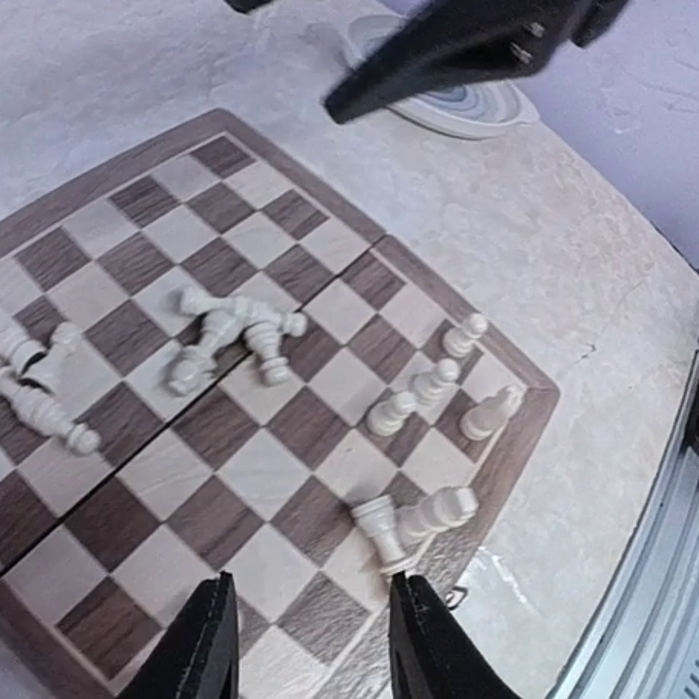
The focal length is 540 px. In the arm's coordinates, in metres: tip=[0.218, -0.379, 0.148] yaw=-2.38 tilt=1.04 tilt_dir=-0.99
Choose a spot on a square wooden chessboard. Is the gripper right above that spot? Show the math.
Square wooden chessboard: at (81, 552)
Going straight down, the gripper lands at: (217, 619)
Gap right in the image ≈ -0.057 m
Gap up in the image ≈ 0.021 m
Image right, in the arm's axes = (cos(yaw), sin(yaw)) = (cos(-2.38), sin(-2.38)) = (-0.724, -0.690)
Image up, in the arm's axes = (-sin(yaw), cos(yaw)) = (0.690, -0.724)
Move = gap right · image right + gap up · image up = -0.057 · (-0.724, -0.690) + 0.021 · (0.690, -0.724) = (0.056, 0.024) m
New position = tip + move = (0.218, -0.379) + (0.056, 0.024) = (0.274, -0.355) m
Distance to move = √(0.056² + 0.024²) = 0.061 m
Lined up (within 0.02 m)? 0.061 ≥ 0.02, so no
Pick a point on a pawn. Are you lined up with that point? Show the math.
Pawn: at (499, 407)
Going straight down, the gripper lands at: (217, 619)
Gap right in the image ≈ 0.118 m
Gap up in the image ≈ 0.089 m
Image right, in the arm's axes = (cos(yaw), sin(yaw)) = (cos(-2.38), sin(-2.38)) = (-0.724, -0.690)
Image up, in the arm's axes = (-sin(yaw), cos(yaw)) = (0.690, -0.724)
Move = gap right · image right + gap up · image up = 0.118 · (-0.724, -0.690) + 0.089 · (0.690, -0.724) = (-0.024, -0.146) m
New position = tip + move = (0.218, -0.379) + (-0.024, -0.146) = (0.194, -0.525) m
Distance to move = √((-0.024)² + (-0.146)²) = 0.148 m
Lined up (within 0.02 m)? 0.148 ≥ 0.02, so no
